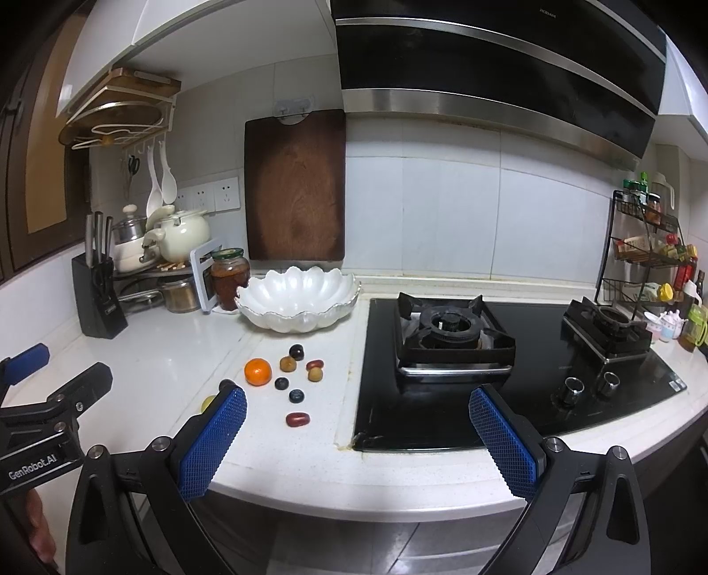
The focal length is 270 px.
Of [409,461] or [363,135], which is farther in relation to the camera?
[363,135]

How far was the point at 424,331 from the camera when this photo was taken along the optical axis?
43.1 cm

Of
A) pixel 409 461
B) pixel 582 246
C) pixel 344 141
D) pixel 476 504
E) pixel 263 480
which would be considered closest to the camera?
pixel 476 504

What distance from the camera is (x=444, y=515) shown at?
0.712 ft

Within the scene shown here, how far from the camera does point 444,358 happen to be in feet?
1.343

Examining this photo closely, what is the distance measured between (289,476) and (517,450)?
0.901 feet

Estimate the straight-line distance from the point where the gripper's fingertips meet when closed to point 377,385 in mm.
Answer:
284

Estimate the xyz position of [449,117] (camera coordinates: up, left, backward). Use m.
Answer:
(0.460, -0.227, -0.531)

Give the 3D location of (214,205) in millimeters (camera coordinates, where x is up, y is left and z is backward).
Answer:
(285, 414, -677)

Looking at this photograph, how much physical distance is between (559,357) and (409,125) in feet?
2.044

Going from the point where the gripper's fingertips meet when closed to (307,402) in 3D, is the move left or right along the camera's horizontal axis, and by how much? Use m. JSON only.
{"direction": "left", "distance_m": 0.074}

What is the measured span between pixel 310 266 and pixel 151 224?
0.475 m

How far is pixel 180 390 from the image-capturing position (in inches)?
14.65

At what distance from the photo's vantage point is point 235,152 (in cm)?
61.4

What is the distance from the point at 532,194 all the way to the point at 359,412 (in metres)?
0.694

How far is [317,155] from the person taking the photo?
1.920 feet

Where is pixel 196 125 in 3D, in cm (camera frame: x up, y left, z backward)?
(53.0, 47.8, -57.5)

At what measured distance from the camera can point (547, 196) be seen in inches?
22.95

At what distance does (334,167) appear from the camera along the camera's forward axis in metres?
0.596

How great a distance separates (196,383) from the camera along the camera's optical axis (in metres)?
0.393

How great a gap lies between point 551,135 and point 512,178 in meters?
0.173

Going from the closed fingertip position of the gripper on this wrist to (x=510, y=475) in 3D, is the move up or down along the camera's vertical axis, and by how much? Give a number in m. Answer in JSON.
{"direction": "down", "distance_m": 0.020}

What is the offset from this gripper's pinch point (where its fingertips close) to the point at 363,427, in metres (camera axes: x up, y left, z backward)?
(-0.120, -0.006, -0.192)

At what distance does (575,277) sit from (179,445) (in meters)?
0.973

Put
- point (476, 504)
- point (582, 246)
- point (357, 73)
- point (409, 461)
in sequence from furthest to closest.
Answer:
1. point (582, 246)
2. point (357, 73)
3. point (409, 461)
4. point (476, 504)

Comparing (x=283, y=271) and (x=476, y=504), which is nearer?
(x=476, y=504)
